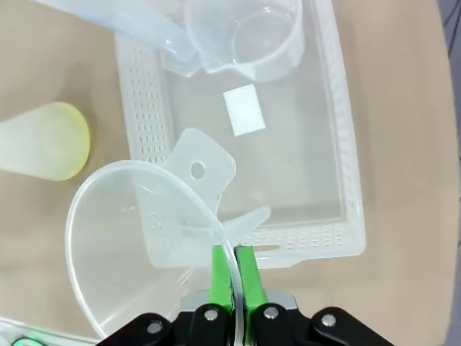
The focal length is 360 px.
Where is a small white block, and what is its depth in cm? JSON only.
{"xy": [243, 108], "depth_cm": 38.8}
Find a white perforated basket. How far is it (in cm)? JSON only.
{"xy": [297, 164], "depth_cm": 37.8}
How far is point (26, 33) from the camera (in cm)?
46.4
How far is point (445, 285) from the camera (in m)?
0.343
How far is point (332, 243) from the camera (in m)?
0.318
